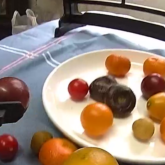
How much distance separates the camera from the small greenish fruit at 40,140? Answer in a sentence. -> The camera is 202 mm from the small greenish fruit at 40,140.
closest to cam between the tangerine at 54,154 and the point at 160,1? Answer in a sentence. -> The closer one is the tangerine at 54,154.
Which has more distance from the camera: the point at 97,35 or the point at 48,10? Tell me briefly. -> Probably the point at 48,10.
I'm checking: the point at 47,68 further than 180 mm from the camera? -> yes
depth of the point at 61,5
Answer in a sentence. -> The depth is 1445 mm.
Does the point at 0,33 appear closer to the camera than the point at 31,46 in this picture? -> no
